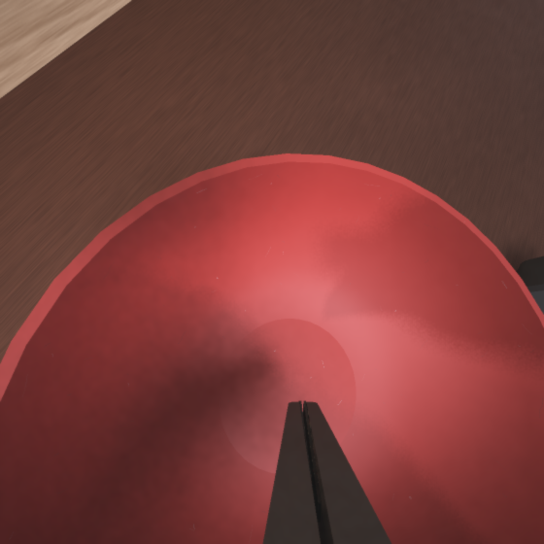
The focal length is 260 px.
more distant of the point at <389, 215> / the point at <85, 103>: point at <85, 103>
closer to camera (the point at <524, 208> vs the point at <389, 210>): point at <389, 210>
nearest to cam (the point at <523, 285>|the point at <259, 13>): point at <523, 285>
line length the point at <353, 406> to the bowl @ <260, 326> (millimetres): 61
